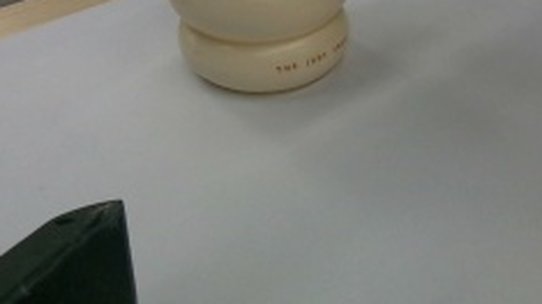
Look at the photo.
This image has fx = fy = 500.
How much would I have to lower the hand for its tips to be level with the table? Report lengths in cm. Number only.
9.2
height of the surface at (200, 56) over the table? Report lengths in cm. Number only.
2.5
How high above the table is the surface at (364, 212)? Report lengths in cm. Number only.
0.0
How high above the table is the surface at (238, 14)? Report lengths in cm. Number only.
5.4
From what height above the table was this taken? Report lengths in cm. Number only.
17.9
